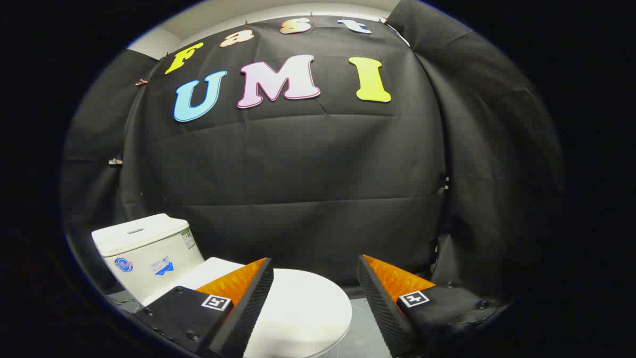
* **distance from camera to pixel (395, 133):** 66.9cm
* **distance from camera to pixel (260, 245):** 67.0cm
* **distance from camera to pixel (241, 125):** 65.9cm
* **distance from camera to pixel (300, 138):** 66.5cm
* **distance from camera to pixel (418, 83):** 65.8cm
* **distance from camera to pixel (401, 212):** 68.2cm
